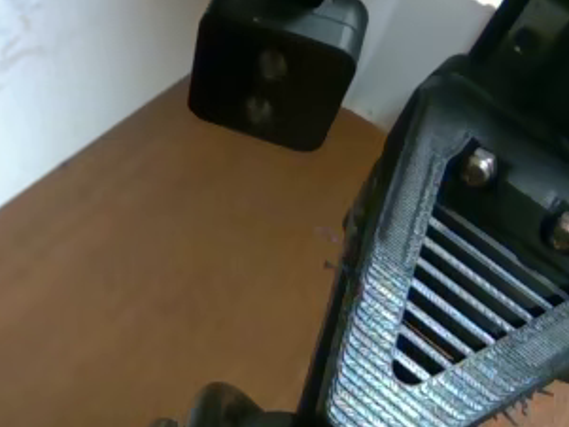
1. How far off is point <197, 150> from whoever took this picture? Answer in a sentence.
In camera coordinates, point <197, 150> has a depth of 27 inches.
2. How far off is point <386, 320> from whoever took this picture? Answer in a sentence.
In camera coordinates, point <386, 320> has a depth of 4 inches.
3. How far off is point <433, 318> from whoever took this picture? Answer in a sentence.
In camera coordinates, point <433, 318> has a depth of 5 inches.
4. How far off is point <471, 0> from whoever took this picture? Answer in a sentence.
In camera coordinates, point <471, 0> has a depth of 6 inches.
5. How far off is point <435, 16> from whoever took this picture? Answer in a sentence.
In camera coordinates, point <435, 16> has a depth of 6 inches.
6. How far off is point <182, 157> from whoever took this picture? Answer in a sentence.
In camera coordinates, point <182, 157> has a depth of 27 inches.
